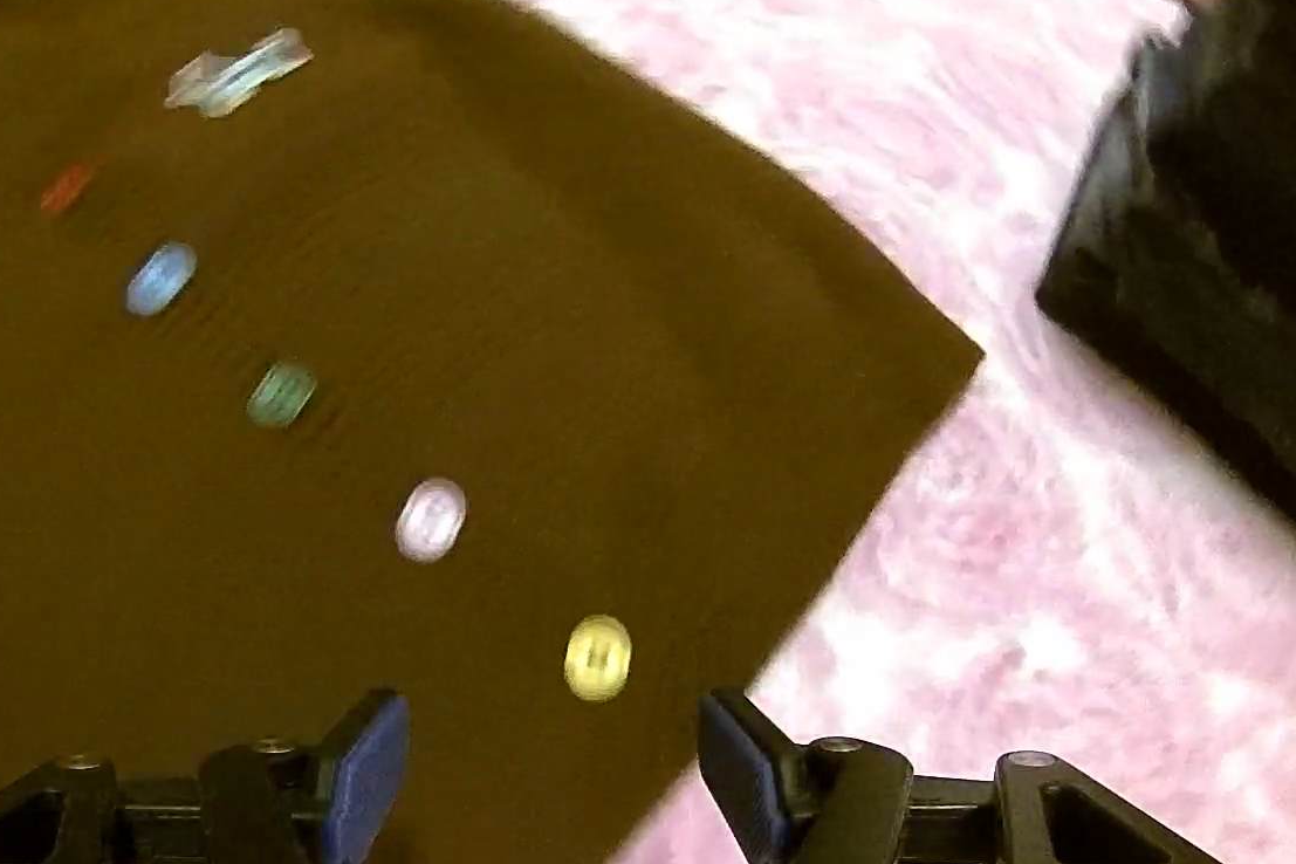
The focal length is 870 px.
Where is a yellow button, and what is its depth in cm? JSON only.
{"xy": [597, 657], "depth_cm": 24.4}
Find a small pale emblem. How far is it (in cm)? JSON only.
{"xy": [235, 73], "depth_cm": 33.3}
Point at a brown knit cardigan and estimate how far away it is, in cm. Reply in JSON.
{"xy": [102, 505], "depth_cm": 24.6}
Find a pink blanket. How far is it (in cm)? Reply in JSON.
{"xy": [955, 622], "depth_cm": 27.4}
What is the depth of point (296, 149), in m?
0.317
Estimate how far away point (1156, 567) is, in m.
0.295
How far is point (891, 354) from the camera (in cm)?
30.7
